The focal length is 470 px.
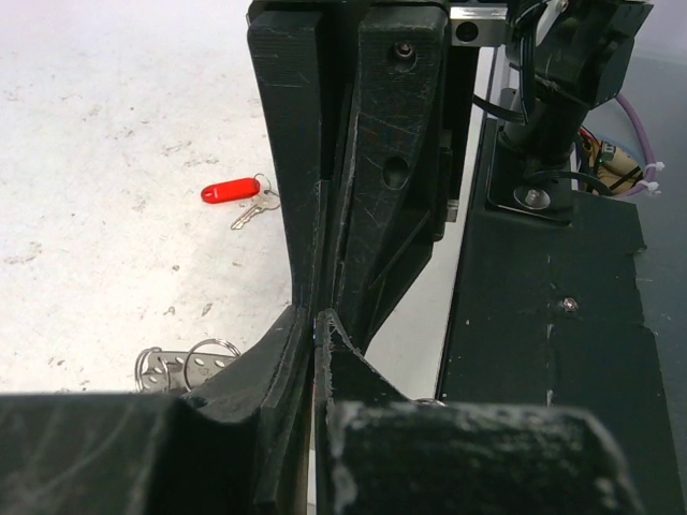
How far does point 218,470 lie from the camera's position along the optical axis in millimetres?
48

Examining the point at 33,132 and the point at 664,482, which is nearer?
the point at 664,482

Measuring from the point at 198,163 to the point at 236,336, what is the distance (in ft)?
0.603

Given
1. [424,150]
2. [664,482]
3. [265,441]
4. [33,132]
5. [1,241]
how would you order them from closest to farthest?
1. [265,441]
2. [424,150]
3. [664,482]
4. [1,241]
5. [33,132]

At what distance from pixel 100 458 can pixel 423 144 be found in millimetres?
132

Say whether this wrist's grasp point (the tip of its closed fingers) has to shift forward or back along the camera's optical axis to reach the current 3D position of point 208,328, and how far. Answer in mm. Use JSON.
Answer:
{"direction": "forward", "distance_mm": 151}

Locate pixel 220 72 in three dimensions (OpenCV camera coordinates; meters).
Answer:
(-0.137, -0.206, 0.515)

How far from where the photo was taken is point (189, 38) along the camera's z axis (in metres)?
0.565

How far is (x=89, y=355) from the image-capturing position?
0.920 ft

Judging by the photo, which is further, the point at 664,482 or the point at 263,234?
the point at 263,234

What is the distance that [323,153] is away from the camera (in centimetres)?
14.7

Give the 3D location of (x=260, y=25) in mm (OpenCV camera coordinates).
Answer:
(-24, -66, 131)

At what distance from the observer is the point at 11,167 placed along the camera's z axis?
1.278 feet

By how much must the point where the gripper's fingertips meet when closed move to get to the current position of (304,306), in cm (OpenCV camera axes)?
(-0.3, -0.3, 0.5)

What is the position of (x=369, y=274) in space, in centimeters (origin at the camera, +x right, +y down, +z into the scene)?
(0.8, 0.5, 15.2)

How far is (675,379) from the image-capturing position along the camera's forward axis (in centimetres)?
29.9

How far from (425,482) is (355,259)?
0.397 ft

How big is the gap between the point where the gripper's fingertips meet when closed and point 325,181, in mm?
43

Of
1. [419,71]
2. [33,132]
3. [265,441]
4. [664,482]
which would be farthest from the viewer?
[33,132]

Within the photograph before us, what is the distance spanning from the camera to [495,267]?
350 mm

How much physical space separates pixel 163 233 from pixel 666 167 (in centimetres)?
46.0

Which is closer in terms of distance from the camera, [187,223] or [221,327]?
[221,327]

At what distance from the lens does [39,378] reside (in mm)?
269

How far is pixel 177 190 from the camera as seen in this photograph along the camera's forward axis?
384mm

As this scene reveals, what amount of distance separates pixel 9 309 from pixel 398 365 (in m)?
0.258

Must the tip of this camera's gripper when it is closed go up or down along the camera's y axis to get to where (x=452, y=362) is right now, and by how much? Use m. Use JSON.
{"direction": "down", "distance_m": 0.048}

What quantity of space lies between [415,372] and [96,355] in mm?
199
